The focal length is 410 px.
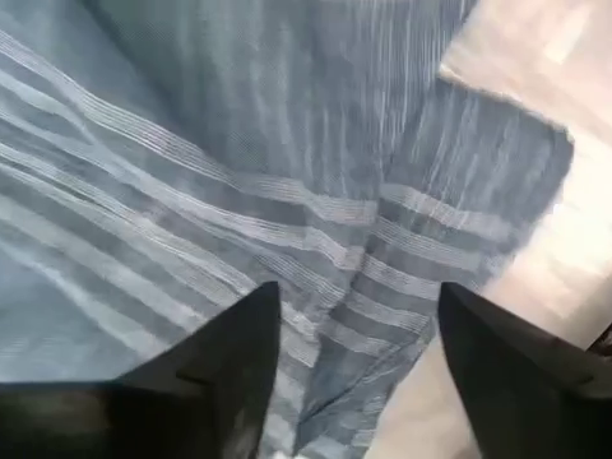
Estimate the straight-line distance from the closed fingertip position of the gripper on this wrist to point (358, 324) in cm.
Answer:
7.2

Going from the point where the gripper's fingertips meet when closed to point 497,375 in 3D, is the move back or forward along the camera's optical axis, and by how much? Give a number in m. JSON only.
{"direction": "back", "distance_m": 0.031}

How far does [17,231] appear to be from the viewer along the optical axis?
18.6cm

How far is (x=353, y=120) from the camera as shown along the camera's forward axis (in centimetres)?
15.9

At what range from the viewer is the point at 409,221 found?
0.165 m

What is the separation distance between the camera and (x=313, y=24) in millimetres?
152

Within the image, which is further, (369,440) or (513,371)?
(369,440)

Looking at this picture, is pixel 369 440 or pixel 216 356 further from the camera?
pixel 369 440

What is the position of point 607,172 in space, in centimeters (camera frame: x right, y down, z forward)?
(11.7, -2.2, 15.5)

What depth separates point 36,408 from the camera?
0.115 ft

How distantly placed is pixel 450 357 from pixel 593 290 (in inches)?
4.26

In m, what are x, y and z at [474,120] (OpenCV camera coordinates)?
(0.064, -0.041, 0.155)

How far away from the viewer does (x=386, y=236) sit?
0.553ft

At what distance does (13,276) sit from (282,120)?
144 millimetres

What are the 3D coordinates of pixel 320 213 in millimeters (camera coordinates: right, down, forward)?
(6, -6, 167)

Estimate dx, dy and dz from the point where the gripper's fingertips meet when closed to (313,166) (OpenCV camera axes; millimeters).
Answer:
(-12, -44, 56)

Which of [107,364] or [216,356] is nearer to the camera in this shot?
[216,356]

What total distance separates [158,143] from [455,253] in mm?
129

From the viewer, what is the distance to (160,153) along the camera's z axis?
17.2 cm

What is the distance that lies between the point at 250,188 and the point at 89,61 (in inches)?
3.08

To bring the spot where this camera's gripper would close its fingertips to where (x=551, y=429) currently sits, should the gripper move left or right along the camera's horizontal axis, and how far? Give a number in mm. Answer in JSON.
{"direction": "right", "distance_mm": 24}

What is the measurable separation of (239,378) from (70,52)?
0.497 ft

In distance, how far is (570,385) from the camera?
0.190 feet

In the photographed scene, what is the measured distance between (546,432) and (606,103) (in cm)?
13.8

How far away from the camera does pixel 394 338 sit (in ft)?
0.579
